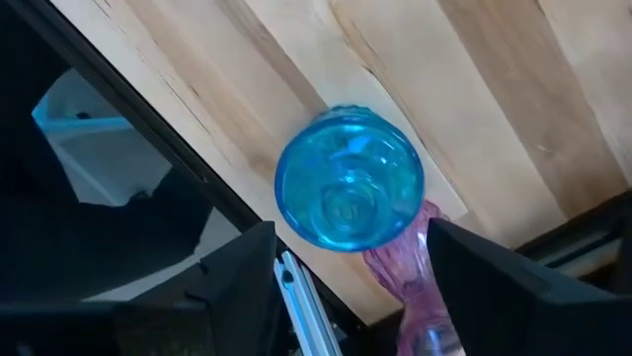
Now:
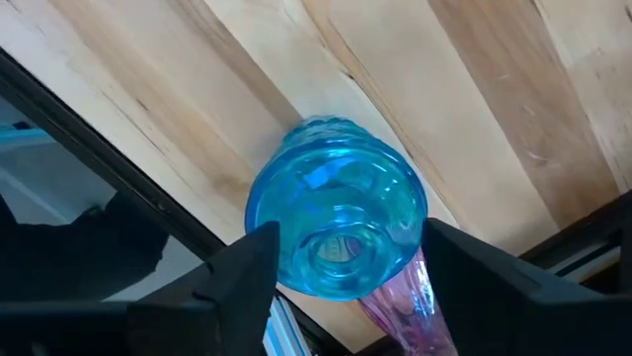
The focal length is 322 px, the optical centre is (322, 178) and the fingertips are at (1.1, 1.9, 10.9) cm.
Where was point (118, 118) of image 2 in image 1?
[177, 103]
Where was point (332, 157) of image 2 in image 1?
[347, 132]
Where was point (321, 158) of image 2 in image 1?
[337, 132]
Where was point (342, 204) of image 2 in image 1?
[353, 169]
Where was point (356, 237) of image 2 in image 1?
[362, 196]
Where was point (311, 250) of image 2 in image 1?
[325, 203]
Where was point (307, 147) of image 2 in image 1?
[326, 124]
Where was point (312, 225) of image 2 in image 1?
[326, 183]
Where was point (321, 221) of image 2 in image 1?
[334, 180]
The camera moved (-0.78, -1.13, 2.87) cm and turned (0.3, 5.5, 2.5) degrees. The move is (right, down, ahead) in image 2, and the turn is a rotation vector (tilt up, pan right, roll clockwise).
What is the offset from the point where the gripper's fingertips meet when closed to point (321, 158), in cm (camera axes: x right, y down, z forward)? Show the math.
Same point in image 1: (337, 132)
Lens distortion: small
Corrected for the turn = (337, 132) rotated by (-0.3, -5.5, -2.5) degrees = (304, 134)
Shift in y = 134 - 158 = -24 px
Pixels from centre = 134 - 178 = -44 px
Depth = (focal length * move down - pixels from centre * move ahead) / shift = (322 * (-1.13) - (-44) * 2.87) / (-24) = (-363.86 - (-126.28)) / (-24) = -237.58 / (-24) = 9.9 cm
Right of the camera = (x - centre x) * depth / focal length = (321 - 322) * 9.9 / 322 = 0.0 cm
Down from the camera = (y - centre y) * depth / focal length = (158 - 178) * 9.9 / 322 = -0.6 cm
Offset = (right, down, depth) - fingertips = (0.0, -0.6, 9.9) - (1.1, 1.9, 10.9) = (-1.1, -2.5, -1.0) cm
Would the fingertips close on that exact spot? no
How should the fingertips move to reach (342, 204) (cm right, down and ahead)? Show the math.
Same point in image 1: (353, 169)
Lens distortion: small
Corrected for the turn = (353, 169) rotated by (-0.3, -5.5, -2.5) degrees = (322, 170)
Shift in y = 170 - 204 = -34 px
Pixels from centre = 170 - 178 = -8 px
Depth = (focal length * move down - pixels from centre * move ahead) / shift = (322 * (-1.13) - (-8) * 2.87) / (-34) = (-363.86 - (-22.96)) / (-34) = -340.9 / (-34) = 10.0 cm
Right of the camera = (x - centre x) * depth / focal length = (342 - 322) * 10.0 / 322 = 0.6 cm
Down from the camera = (y - centre y) * depth / focal length = (204 - 178) * 10.0 / 322 = 0.8 cm
Offset = (right, down, depth) - fingertips = (0.6, 0.8, 10.0) - (1.1, 1.9, 10.9) = (-0.5, -1.1, -0.9) cm
Would the fingertips close on that exact spot? maybe
